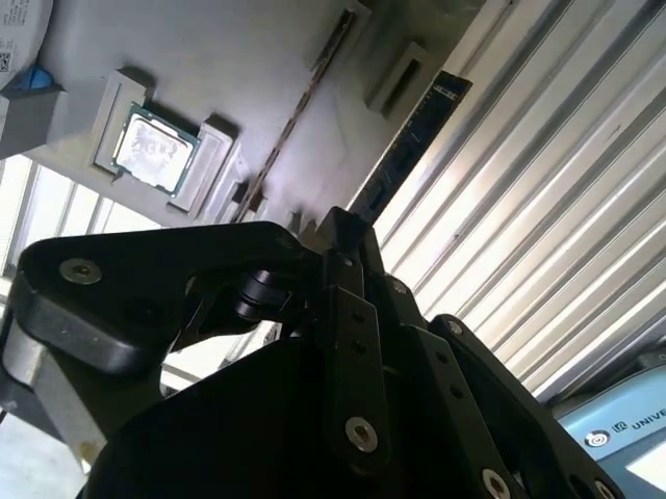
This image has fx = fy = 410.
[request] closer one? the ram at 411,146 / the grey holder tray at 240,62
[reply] The ram.
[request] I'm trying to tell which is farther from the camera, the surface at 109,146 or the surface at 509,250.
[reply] The surface at 509,250, I'd say.
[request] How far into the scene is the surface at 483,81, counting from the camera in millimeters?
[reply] I'd say 214 mm.
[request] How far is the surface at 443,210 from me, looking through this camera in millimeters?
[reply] It's roughly 249 mm from the lens.
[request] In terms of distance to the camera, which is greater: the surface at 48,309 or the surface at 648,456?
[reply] The farther one is the surface at 648,456.
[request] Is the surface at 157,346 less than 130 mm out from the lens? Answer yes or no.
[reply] yes
